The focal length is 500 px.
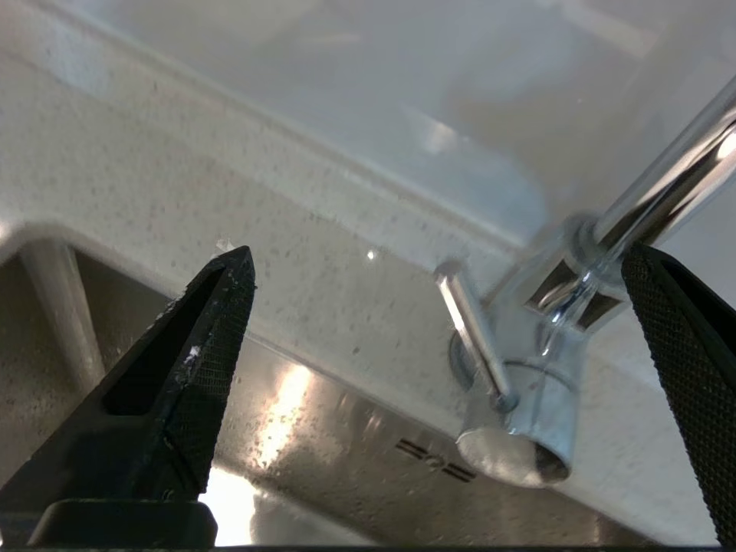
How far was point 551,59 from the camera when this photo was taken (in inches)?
7.98

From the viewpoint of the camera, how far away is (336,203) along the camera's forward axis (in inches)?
11.47

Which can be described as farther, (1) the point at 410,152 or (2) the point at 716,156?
(1) the point at 410,152

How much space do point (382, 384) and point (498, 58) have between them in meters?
0.168

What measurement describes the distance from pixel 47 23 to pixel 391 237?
0.211 m

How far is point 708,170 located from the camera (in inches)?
4.84

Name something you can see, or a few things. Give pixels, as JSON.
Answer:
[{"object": "side lever", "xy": [474, 337]}]

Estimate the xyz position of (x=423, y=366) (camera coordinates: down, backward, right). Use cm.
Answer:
(5.0, -27.3, 3.1)

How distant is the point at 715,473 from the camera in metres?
0.080

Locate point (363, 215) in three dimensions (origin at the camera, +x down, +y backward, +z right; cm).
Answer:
(-3.5, -29.0, -0.2)

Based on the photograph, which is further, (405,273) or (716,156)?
(405,273)

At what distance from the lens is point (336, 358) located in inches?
10.36

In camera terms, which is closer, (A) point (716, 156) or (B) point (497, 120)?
(A) point (716, 156)

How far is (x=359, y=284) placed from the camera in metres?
0.289

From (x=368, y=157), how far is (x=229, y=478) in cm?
29.0

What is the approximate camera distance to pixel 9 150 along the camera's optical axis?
25.7cm

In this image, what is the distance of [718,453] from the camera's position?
79 mm

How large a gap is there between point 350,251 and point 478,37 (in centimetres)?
13.7
